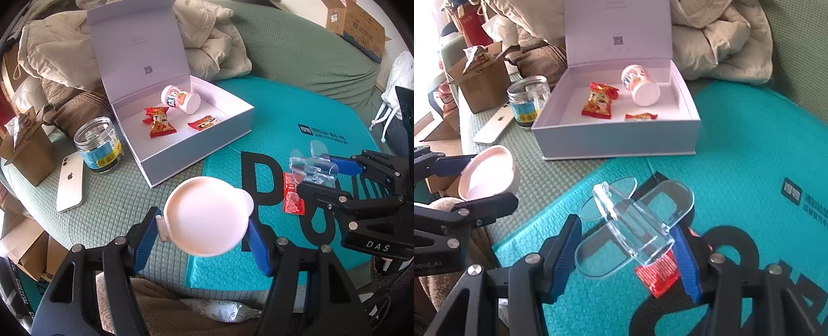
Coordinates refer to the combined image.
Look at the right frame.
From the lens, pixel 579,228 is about 4.5 inches away.
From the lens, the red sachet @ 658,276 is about 7.0 inches away.
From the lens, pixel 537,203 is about 9.8 inches away.
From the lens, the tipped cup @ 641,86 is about 12.7 inches away.
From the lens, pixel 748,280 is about 2.5 inches away.
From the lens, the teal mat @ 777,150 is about 10.7 inches away.
